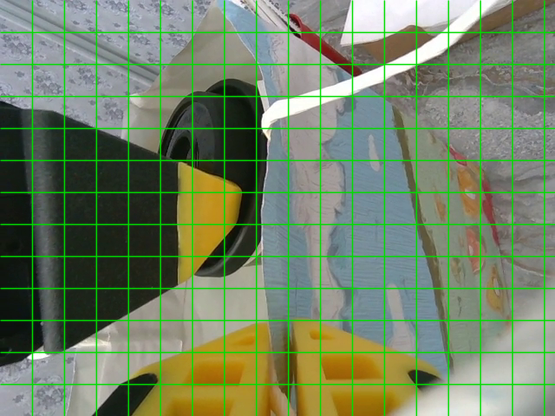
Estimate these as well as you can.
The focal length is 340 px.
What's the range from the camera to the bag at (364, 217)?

Estimated at 15.1 cm.

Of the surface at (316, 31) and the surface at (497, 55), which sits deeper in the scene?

the surface at (316, 31)

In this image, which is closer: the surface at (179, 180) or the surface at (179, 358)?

It's the surface at (179, 358).

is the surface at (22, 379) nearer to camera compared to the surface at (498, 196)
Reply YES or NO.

NO

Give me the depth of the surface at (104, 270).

Approximately 8.2 cm.

